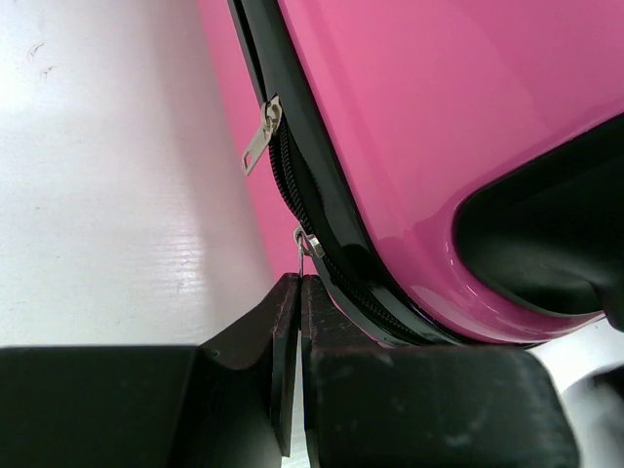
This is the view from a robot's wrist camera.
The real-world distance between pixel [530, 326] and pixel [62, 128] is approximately 25.5 cm.
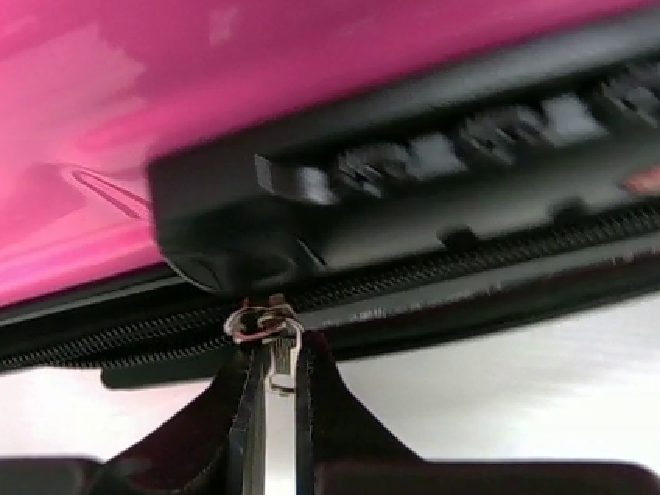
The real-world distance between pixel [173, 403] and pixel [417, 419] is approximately 10.4 cm.
